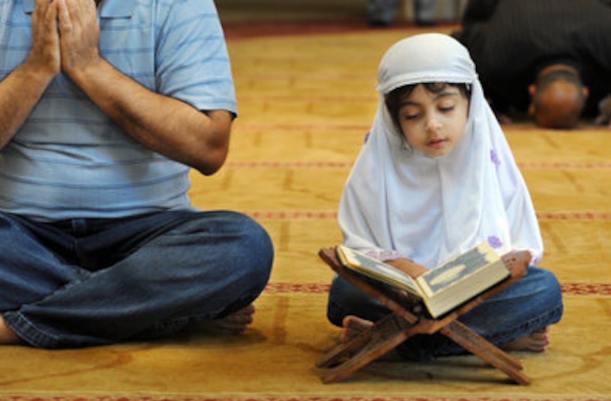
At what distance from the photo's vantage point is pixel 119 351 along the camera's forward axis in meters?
2.65

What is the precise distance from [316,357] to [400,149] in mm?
426

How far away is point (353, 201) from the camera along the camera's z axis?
8.73 feet

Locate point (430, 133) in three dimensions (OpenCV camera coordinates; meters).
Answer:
(0.23, -0.12, 2.53)

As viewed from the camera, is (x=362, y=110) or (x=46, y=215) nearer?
(x=46, y=215)

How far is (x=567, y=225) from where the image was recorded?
12.4ft

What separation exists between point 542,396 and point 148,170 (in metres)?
0.89

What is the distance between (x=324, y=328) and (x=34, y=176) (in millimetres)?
655

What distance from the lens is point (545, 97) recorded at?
5205 millimetres

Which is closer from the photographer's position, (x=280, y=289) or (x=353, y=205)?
(x=353, y=205)

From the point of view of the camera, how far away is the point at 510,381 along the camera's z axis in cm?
247

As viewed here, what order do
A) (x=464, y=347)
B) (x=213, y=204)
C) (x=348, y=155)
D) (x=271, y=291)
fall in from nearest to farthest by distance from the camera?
(x=464, y=347) → (x=271, y=291) → (x=213, y=204) → (x=348, y=155)

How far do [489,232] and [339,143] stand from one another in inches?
99.5

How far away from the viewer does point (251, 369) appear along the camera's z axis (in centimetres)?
254

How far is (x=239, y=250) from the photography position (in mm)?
2650

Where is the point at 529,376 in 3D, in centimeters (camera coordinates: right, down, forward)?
(40, 32, 250)

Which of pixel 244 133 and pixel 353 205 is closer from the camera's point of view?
pixel 353 205

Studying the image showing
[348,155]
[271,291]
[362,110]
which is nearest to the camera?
[271,291]

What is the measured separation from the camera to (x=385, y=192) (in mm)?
2639

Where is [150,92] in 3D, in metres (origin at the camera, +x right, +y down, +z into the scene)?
(-0.29, -0.20, 2.64)

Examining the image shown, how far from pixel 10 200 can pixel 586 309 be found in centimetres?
122

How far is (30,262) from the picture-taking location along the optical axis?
265 centimetres

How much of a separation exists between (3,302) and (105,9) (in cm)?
60
